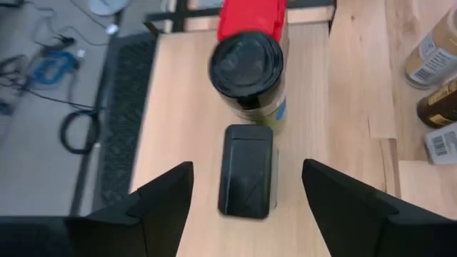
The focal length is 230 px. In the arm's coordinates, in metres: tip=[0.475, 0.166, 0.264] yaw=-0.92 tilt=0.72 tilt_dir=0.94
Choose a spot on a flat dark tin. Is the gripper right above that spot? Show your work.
Flat dark tin: pixel (247, 170)
Going straight down, the gripper lands at: (260, 179)
Error right in the picture ≈ -0.008 m
Error up in the picture ≈ 0.006 m
Picture right, in the arm's axes = (cos(yaw), sin(yaw)) = (cos(-0.92), sin(-0.92)) = (0.606, -0.796)
Picture up, in the arm's axes = (-sin(yaw), cos(yaw)) = (0.796, 0.606)
Move = error right * picture right + error up * picture up = -0.008 * (0.606, -0.796) + 0.006 * (0.796, 0.606) = (0.000, 0.010) m
New position = tip + move = (0.475, 0.166) + (0.000, 0.010) = (0.475, 0.176) m
Distance to move = sqrt(0.000^2 + 0.010^2) = 0.010 m
Lined up (within 0.02 m)? 0.010 < 0.02, so yes
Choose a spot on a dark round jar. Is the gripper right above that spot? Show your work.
Dark round jar: pixel (247, 68)
Going straight down, the gripper lands at: (260, 179)
Error right in the picture ≈ -0.001 m
Error up in the picture ≈ 0.060 m
Picture right, in the arm's axes = (cos(yaw), sin(yaw)) = (cos(-0.92), sin(-0.92)) = (0.606, -0.796)
Picture up, in the arm's axes = (-sin(yaw), cos(yaw)) = (0.796, 0.606)
Move = error right * picture right + error up * picture up = -0.001 * (0.606, -0.796) + 0.060 * (0.796, 0.606) = (0.047, 0.037) m
New position = tip + move = (0.475, 0.166) + (0.047, 0.037) = (0.522, 0.203) m
Distance to move = sqrt(0.047^2 + 0.037^2) = 0.060 m
Lined up (within 0.02 m)? 0.060 >= 0.02, so no
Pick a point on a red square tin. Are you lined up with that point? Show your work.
Red square tin: pixel (251, 16)
Going straight down, the gripper lands at: (260, 179)
Error right in the picture ≈ 0.000 m
Error up in the picture ≈ 0.117 m
Picture right, in the arm's axes = (cos(yaw), sin(yaw)) = (cos(-0.92), sin(-0.92)) = (0.606, -0.796)
Picture up, in the arm's axes = (-sin(yaw), cos(yaw)) = (0.796, 0.606)
Move = error right * picture right + error up * picture up = 0.000 * (0.606, -0.796) + 0.117 * (0.796, 0.606) = (0.093, 0.071) m
New position = tip + move = (0.475, 0.166) + (0.093, 0.071) = (0.568, 0.237) m
Distance to move = sqrt(0.093^2 + 0.071^2) = 0.117 m
Lined up (within 0.02 m)? 0.117 >= 0.02, so no
